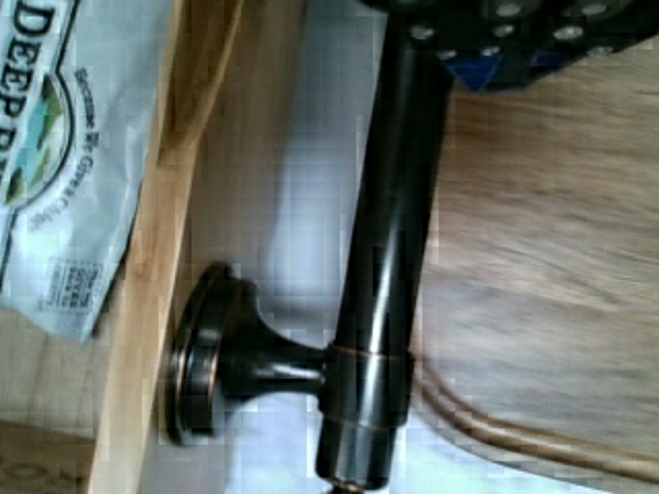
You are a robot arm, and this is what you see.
[INFO] point [507, 433] depth estimate: 0.233 metres.
[INFO] sensor-to-point [478, 402] distance: 0.234 metres.
[INFO] point [522, 359] z-depth: 0.233 metres.
[INFO] depth at point [596, 338]: 0.231 metres.
[INFO] point [647, 75] range from camera: 0.231 metres.
